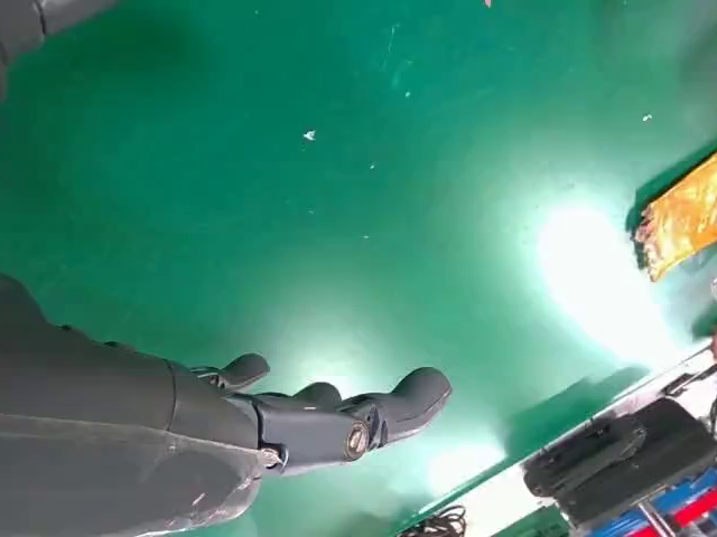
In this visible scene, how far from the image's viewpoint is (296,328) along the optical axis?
28.7cm

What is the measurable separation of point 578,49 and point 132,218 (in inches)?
8.41

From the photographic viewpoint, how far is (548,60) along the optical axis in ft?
0.748

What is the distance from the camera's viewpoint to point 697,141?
0.330 m

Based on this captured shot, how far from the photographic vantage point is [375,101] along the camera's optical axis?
20.3cm

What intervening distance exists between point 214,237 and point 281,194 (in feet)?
0.119

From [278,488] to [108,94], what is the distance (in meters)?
0.387

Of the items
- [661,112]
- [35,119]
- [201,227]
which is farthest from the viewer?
[661,112]

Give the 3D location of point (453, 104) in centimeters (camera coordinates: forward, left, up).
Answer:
(22.2, -4.2, 7.4)

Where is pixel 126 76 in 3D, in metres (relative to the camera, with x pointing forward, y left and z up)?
(0.155, 0.077, 0.064)

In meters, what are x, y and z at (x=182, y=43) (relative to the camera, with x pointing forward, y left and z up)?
(0.155, 0.058, 0.074)

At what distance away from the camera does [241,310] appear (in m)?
0.256

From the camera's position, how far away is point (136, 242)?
19.9 cm

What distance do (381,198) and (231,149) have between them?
0.271 ft

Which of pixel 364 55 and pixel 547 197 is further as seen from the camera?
pixel 547 197

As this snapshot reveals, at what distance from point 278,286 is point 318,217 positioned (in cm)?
4.7

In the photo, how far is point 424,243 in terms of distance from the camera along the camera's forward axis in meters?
0.283

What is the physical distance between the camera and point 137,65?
154 mm

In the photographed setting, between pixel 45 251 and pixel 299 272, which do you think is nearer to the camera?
pixel 45 251

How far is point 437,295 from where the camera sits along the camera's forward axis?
326mm

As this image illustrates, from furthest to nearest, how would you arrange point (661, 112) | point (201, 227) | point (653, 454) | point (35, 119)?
point (653, 454)
point (661, 112)
point (201, 227)
point (35, 119)

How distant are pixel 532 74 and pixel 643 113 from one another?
99 millimetres

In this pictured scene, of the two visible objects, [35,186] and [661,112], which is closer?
[35,186]
